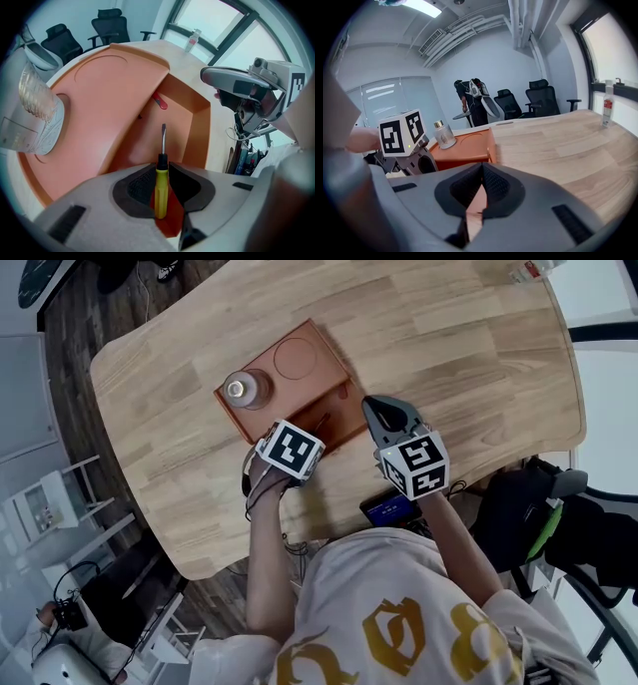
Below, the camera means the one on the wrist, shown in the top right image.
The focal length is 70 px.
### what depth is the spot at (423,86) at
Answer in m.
about 1.818 m

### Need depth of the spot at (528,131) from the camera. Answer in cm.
about 31.0 cm

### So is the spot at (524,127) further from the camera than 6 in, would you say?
yes

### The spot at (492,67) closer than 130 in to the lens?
yes

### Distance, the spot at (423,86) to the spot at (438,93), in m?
about 0.581 m

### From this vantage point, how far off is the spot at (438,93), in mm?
about 2292 mm

